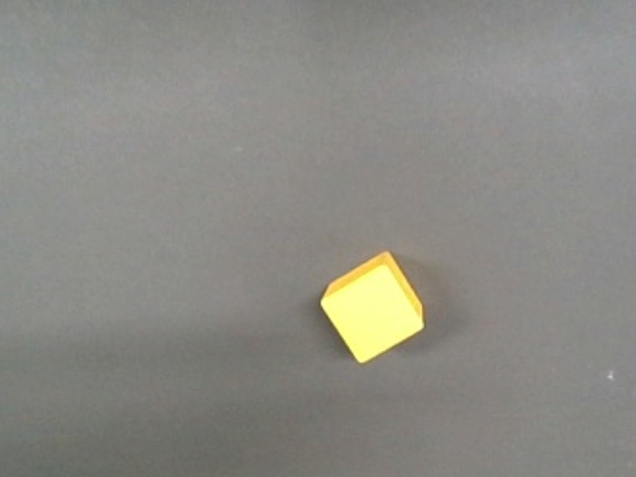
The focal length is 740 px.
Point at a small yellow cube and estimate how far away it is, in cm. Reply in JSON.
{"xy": [371, 306], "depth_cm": 48.8}
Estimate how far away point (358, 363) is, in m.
0.546
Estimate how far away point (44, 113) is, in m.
0.514
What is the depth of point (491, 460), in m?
0.558
